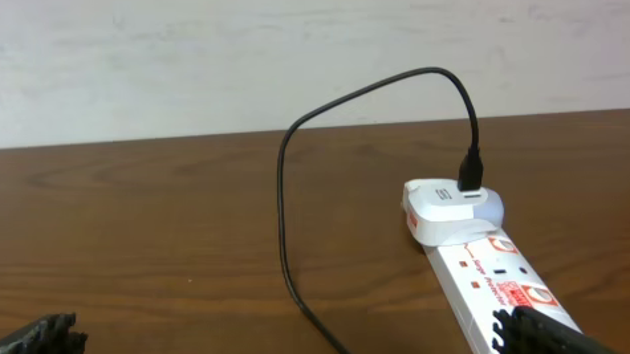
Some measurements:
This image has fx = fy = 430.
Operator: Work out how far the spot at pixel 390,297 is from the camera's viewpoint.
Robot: 32.5cm
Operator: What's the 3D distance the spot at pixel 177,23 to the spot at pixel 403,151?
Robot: 33.0cm
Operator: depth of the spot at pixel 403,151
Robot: 53.7cm
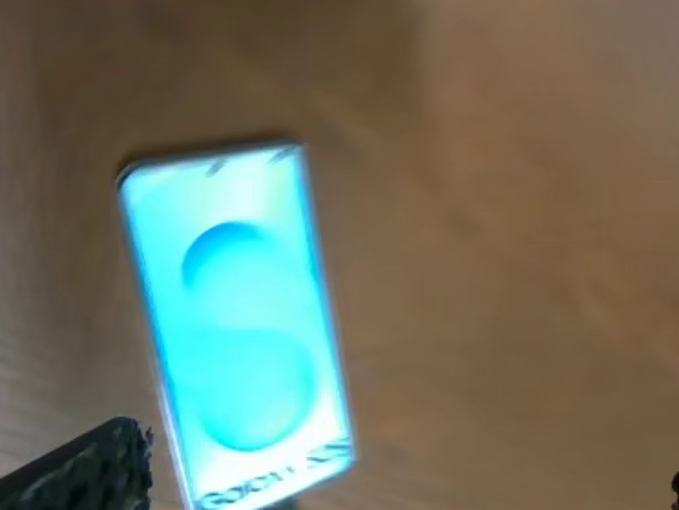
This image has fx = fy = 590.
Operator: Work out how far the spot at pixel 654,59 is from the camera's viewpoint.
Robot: 35.6cm
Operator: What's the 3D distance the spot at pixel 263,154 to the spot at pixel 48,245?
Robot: 8.1cm
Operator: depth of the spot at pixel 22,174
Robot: 20.9cm
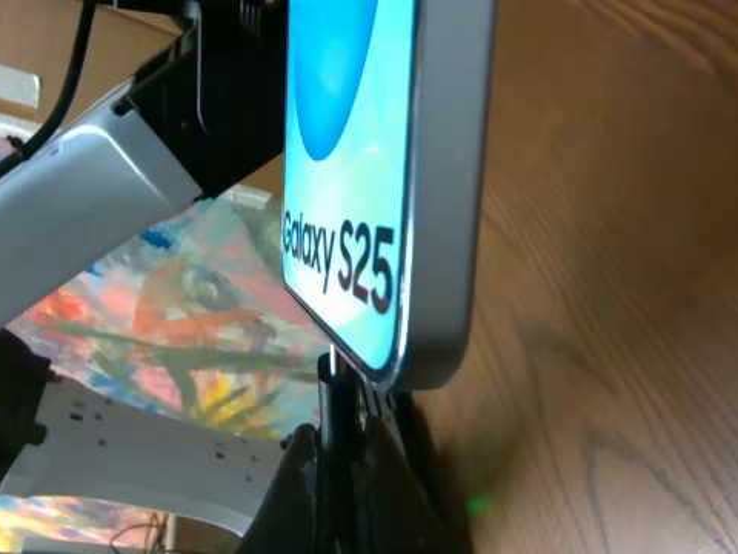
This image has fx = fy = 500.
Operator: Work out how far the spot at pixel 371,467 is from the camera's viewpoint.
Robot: 7.6cm
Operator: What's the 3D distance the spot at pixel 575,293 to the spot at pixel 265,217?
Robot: 64.2cm
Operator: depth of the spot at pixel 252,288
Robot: 103.1cm
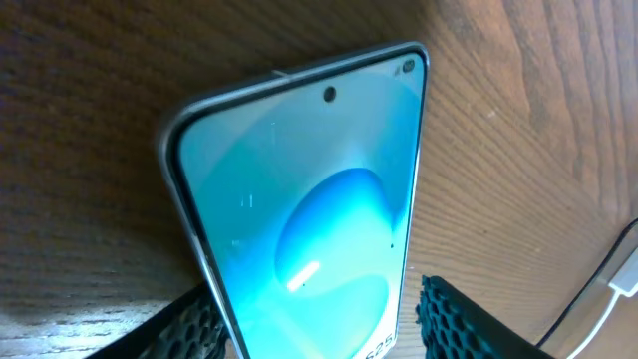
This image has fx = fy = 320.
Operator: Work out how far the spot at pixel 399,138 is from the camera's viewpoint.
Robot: 8.9cm
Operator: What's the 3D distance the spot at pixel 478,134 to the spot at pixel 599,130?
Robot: 12.4cm
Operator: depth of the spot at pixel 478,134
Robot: 12.9cm
